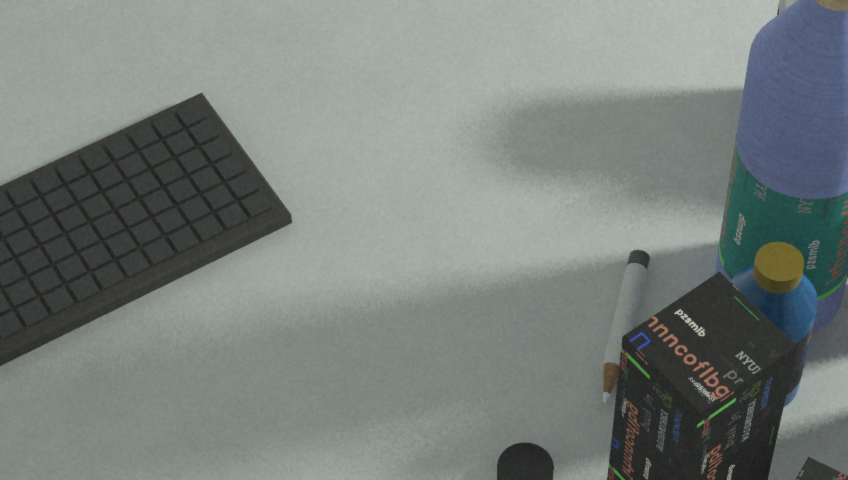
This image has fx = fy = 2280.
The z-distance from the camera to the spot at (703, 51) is 1.68 m.
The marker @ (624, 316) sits 1.52 m from the camera.
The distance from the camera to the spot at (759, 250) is 1.41 m.
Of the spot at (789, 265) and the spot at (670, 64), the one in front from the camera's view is the spot at (789, 265).
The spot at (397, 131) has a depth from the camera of 1.64 m.
